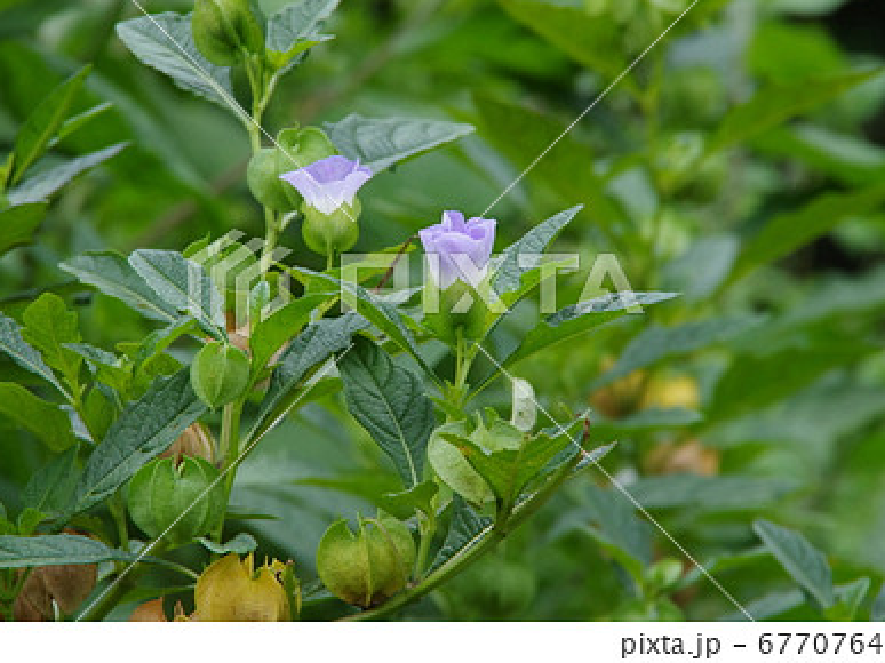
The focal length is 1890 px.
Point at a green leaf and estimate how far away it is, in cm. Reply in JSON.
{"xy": [33, 554], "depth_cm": 52.8}
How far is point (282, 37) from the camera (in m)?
0.605
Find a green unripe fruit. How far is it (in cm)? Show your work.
Pixel: (177, 499)
Endpoints: (129, 501), (225, 497)
Apparent size = √((225 - 129)² + (501 - 497)²) = 96 px
Physical size ≈ 2.7 cm
Distance = focal length · physical size / apparent size = 1890 · 2.7 / 96 = 53.2 cm
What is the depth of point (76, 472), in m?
0.578
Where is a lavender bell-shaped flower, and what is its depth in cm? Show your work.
Pixel: (458, 277)
Endpoints: (456, 346), (460, 213)
Apparent size = √((460 - 456)² + (346 - 213)²) = 133 px
Physical size ≈ 3.8 cm
Distance = focal length · physical size / apparent size = 1890 · 3.8 / 133 = 54.0 cm
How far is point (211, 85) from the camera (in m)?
0.609
